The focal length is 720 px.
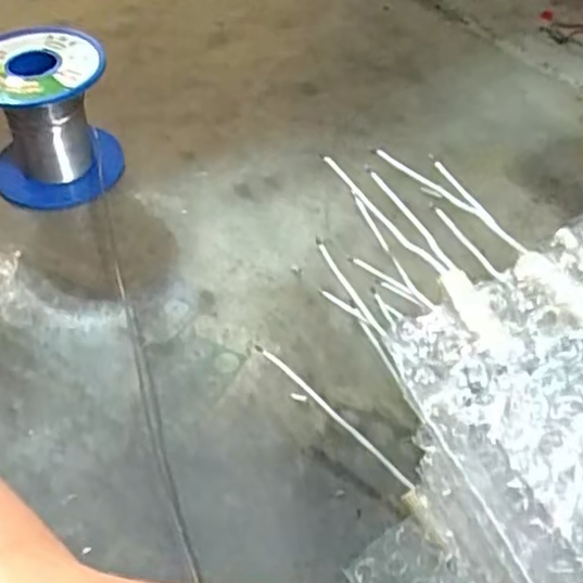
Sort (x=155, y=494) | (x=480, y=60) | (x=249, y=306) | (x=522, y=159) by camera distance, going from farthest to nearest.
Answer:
(x=480, y=60), (x=522, y=159), (x=249, y=306), (x=155, y=494)

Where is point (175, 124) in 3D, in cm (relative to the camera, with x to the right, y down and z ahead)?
(-6.5, -9.4, 40.0)

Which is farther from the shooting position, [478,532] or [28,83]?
[28,83]

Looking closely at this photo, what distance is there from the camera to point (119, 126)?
39.7cm

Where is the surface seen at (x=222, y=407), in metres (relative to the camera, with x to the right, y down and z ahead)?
(-0.027, 0.044, 0.280)

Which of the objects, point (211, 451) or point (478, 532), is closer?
point (478, 532)

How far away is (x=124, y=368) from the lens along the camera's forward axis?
29.4cm

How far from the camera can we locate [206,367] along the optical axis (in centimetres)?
29.3

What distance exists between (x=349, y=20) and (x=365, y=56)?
2.01 inches

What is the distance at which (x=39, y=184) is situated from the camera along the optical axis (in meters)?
0.361

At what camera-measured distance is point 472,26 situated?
471mm

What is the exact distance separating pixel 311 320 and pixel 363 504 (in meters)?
0.084

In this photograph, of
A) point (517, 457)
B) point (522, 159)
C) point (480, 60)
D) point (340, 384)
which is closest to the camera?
point (517, 457)

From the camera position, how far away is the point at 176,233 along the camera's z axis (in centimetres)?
34.4

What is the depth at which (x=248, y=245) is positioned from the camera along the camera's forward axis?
1.112 ft

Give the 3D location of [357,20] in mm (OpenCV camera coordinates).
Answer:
(45, -187, 483)

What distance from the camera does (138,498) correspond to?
0.259m

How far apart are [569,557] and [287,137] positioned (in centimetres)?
29.1

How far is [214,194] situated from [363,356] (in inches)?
4.77

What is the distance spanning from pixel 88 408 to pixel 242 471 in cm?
6.6

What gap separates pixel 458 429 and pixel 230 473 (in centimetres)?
11.6

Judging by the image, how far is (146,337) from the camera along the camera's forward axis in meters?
0.302

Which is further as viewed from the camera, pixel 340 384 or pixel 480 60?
pixel 480 60
